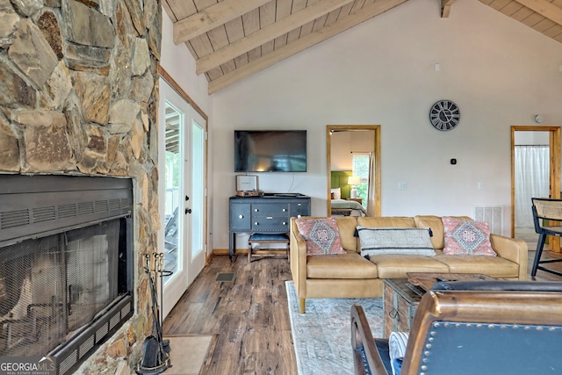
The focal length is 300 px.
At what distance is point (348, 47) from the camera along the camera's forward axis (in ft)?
16.2

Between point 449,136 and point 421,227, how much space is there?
97.8 inches

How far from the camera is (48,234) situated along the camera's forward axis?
3.72 feet

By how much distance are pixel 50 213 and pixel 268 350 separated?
163 centimetres

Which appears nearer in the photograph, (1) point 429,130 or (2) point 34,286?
(2) point 34,286

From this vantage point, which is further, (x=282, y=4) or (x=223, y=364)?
(x=282, y=4)

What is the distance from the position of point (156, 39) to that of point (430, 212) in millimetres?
4738

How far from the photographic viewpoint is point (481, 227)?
3.17 metres

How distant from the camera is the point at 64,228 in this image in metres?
1.22

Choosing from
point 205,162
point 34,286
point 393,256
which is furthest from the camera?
point 205,162

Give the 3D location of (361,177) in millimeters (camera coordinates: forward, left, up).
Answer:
(8812, -2398, 288)

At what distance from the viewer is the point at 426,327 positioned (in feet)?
2.34

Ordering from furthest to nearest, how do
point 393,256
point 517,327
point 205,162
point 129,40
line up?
1. point 205,162
2. point 393,256
3. point 129,40
4. point 517,327

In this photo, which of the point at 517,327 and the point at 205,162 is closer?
the point at 517,327

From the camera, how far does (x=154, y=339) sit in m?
1.69

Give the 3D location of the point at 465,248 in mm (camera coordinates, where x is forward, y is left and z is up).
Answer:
(3088, -1933, -643)

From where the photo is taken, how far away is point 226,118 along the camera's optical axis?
16.1 ft

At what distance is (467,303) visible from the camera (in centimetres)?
68

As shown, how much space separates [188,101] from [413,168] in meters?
3.73

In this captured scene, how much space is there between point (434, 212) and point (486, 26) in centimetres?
327

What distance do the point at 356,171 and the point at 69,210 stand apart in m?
8.38

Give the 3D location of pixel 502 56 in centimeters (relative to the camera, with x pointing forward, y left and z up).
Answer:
(503, -378, 223)

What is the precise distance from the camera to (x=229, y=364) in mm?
1924
